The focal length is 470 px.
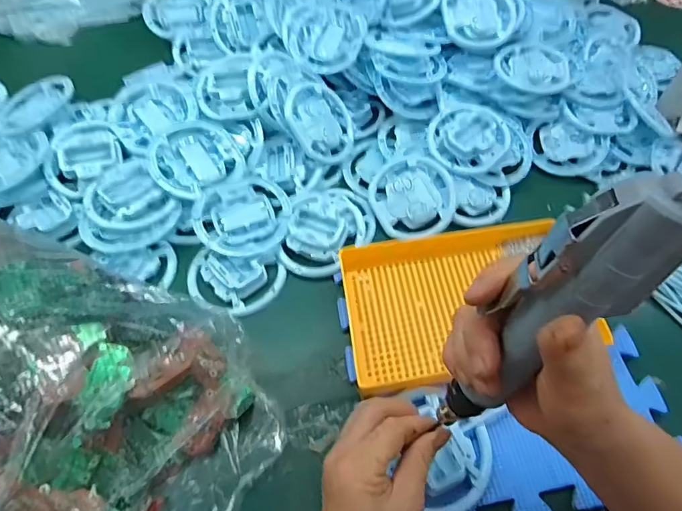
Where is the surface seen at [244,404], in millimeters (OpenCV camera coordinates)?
(-88, 139, 463)

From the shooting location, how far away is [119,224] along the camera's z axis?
546 mm

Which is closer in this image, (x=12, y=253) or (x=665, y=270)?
(x=665, y=270)

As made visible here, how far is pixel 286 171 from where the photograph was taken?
1.947ft

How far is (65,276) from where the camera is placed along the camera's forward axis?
450 millimetres

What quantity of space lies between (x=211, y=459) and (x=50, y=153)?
1.364 feet

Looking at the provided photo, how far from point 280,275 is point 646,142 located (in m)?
0.53

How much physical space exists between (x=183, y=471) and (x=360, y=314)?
20.9 cm

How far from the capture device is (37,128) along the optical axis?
0.64 metres

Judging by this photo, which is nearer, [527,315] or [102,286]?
[527,315]

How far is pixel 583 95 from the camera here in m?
0.61

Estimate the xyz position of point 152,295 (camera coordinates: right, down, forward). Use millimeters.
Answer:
(-168, 35, 451)

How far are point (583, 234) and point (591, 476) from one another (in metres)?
0.18

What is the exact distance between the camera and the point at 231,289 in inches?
20.53

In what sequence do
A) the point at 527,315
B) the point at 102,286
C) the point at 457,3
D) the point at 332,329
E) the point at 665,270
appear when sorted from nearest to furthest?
1. the point at 665,270
2. the point at 527,315
3. the point at 102,286
4. the point at 332,329
5. the point at 457,3

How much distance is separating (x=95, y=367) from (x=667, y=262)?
0.43 metres

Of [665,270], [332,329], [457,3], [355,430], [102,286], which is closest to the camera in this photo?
[665,270]

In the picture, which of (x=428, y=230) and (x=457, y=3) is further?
(x=457, y=3)

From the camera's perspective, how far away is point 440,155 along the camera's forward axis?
58.6 cm

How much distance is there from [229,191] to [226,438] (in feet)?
0.89

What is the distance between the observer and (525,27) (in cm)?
64.4

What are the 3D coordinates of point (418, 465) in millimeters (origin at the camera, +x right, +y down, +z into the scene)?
(54, 143, 327)

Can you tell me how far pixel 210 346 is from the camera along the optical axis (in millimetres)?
428
